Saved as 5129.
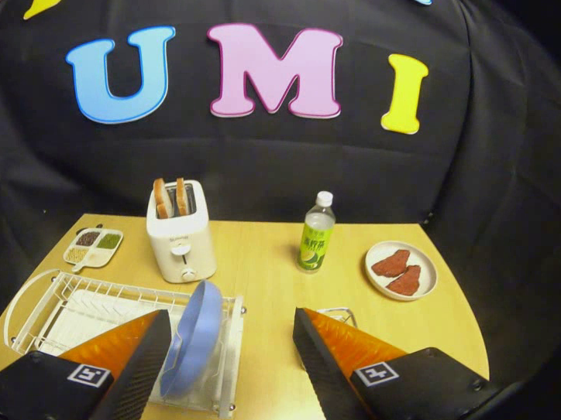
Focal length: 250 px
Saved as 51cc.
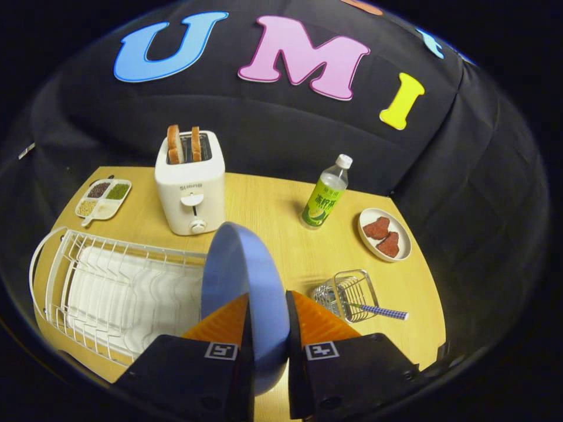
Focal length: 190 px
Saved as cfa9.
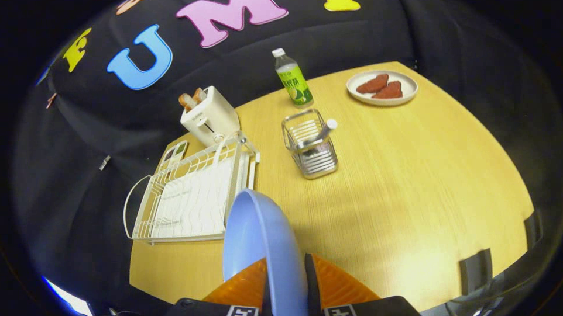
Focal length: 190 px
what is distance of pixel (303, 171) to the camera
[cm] 35.7 cm
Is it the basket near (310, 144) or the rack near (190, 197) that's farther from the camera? The rack
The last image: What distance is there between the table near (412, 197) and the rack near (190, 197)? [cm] 52.6 cm
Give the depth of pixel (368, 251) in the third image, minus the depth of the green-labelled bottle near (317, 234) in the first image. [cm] -26.7 cm
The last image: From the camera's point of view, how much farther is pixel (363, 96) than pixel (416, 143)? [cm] 15.2 cm
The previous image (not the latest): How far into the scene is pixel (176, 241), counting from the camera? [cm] 35.2 cm
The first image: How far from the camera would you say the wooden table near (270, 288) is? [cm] 52.3 cm
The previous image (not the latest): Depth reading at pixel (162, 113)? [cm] 41.1 cm
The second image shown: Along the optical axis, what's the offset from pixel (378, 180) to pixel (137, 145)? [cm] -34.9 cm
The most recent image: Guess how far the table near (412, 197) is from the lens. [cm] 25.6 cm
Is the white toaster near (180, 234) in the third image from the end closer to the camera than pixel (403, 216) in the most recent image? No
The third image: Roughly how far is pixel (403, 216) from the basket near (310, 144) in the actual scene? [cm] 20.2 cm
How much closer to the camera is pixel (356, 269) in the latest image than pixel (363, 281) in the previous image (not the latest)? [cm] 16.2 cm
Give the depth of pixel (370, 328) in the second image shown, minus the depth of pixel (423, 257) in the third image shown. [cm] 11.9 cm
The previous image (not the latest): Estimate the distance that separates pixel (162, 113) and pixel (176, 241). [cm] 42.8 cm
